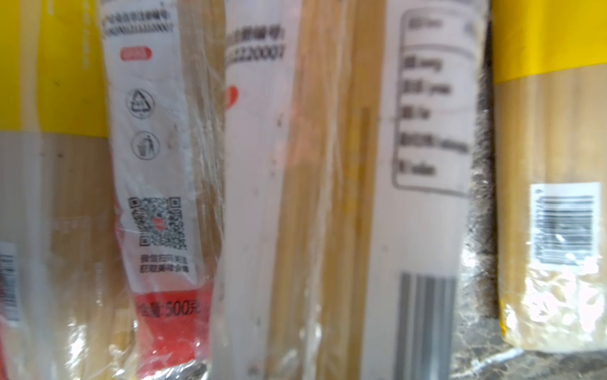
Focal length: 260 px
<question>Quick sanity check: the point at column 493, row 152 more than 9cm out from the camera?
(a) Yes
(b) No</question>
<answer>a</answer>
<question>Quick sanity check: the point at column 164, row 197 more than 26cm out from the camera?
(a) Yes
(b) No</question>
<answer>b</answer>
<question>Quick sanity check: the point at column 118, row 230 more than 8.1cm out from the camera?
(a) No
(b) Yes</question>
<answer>b</answer>
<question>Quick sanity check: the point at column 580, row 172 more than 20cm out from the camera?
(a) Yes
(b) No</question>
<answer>b</answer>
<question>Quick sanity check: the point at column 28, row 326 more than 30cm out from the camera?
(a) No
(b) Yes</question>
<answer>a</answer>
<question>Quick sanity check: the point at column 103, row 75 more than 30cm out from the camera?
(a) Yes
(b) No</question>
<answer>b</answer>
